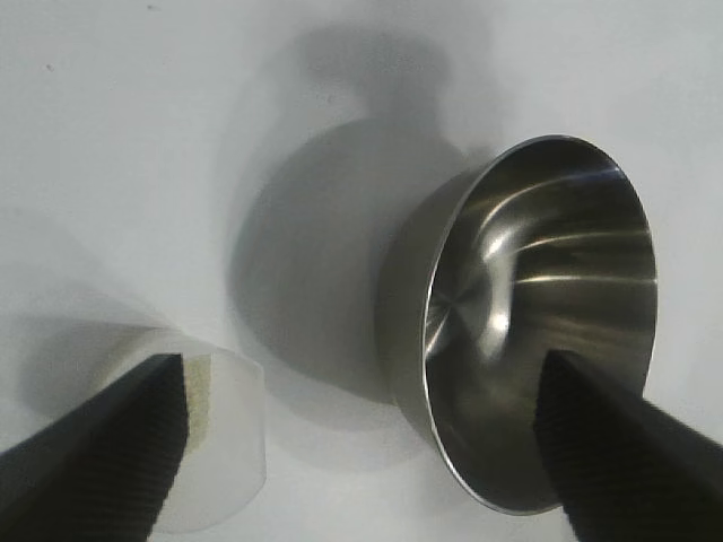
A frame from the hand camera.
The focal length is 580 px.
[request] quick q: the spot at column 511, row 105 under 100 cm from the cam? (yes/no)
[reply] yes
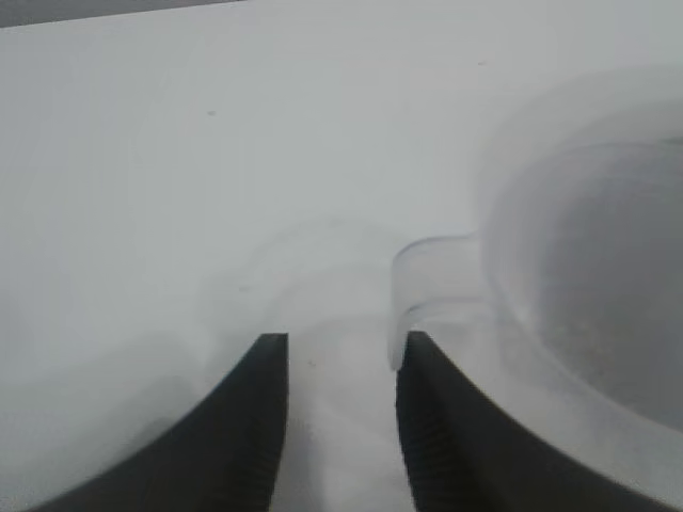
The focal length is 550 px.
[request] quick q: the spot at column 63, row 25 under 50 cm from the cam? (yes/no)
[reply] yes
